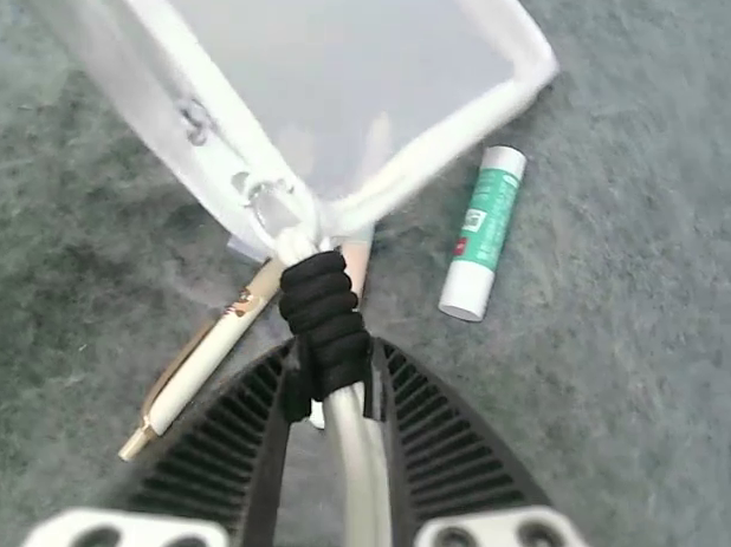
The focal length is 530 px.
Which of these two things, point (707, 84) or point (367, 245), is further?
point (707, 84)

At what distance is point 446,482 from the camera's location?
0.09m

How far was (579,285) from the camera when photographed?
0.26 meters

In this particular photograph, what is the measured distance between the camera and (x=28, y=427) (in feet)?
0.67

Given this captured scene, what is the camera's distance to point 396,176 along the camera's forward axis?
166mm

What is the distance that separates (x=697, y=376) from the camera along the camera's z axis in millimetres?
265

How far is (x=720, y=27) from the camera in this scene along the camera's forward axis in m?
0.32

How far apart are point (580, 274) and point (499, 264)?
4.3cm

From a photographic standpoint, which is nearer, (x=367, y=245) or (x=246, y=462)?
(x=246, y=462)

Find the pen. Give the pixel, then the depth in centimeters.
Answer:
(202, 369), 21.3 centimeters

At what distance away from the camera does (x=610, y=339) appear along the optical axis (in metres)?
0.26

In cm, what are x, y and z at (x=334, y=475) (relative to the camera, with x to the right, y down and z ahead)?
(-1.3, 8.3, 22.0)

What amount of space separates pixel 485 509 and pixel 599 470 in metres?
0.19

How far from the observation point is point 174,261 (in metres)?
0.23

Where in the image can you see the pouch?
[340, 69]

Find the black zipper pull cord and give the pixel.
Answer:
(324, 308)

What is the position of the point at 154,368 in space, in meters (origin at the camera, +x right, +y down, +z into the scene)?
(-0.084, 0.038, 0.214)

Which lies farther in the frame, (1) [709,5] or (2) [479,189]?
(1) [709,5]

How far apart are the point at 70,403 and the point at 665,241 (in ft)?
0.94

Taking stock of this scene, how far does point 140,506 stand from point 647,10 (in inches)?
14.18
